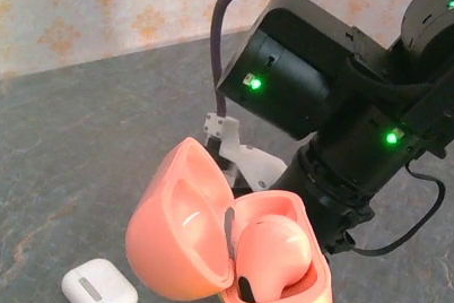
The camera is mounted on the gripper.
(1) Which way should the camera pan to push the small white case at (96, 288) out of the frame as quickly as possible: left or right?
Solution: Right.
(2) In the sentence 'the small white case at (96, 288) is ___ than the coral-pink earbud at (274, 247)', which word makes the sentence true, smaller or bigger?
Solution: Bigger.
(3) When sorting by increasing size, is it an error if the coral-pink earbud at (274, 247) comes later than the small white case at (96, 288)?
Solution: Yes.
